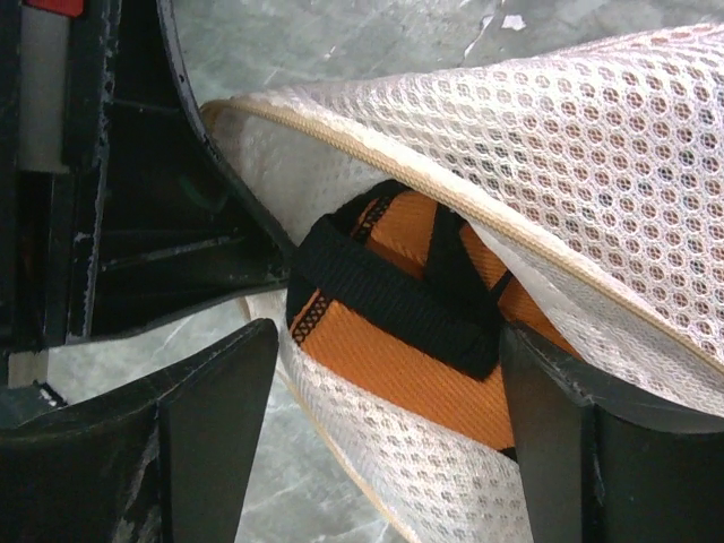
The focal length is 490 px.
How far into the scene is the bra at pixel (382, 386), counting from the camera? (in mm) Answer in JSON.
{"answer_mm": 139}
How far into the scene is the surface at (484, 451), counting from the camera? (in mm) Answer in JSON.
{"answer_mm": 134}
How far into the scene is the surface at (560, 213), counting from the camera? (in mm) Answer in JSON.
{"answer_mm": 113}
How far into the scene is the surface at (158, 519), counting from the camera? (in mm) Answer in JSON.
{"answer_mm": 83}
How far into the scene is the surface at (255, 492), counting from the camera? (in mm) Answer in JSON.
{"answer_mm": 218}
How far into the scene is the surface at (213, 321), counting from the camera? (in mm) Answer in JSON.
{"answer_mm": 224}
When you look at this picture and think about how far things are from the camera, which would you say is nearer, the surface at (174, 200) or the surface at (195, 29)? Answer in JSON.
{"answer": "surface at (174, 200)"}
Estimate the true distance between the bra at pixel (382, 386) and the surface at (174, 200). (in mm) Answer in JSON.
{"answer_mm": 76}
